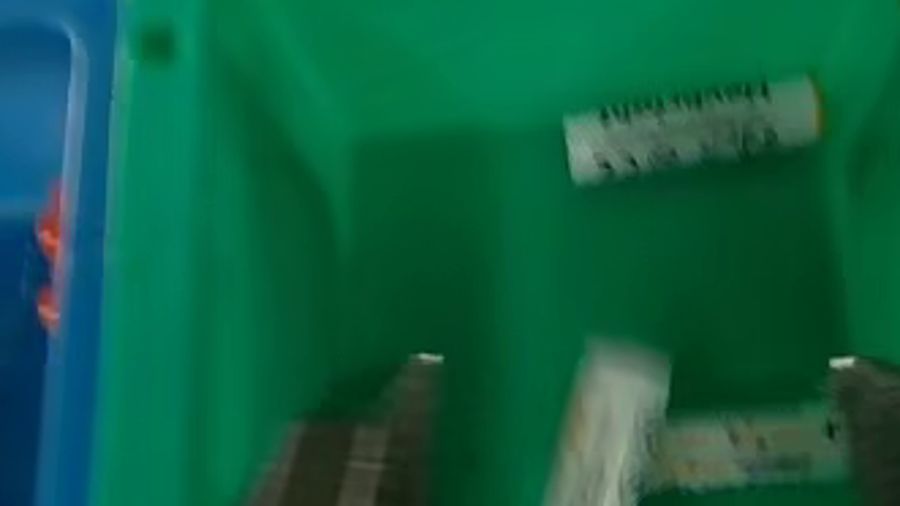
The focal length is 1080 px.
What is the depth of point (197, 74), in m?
0.15
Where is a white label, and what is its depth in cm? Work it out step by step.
Pixel: (691, 129)
Endpoints: (566, 149), (818, 108)
Size in pixels = √((818 - 566)² + (149 - 108)²) = 255 px
Real size ≈ 5.1 cm
Depth = focal length × real size / size in pixels = 1080 × 5.1 / 255 = 21.6 cm
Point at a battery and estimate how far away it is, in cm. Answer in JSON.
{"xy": [618, 401], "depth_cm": 19.2}
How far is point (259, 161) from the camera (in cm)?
17.4
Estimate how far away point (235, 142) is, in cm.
16.3
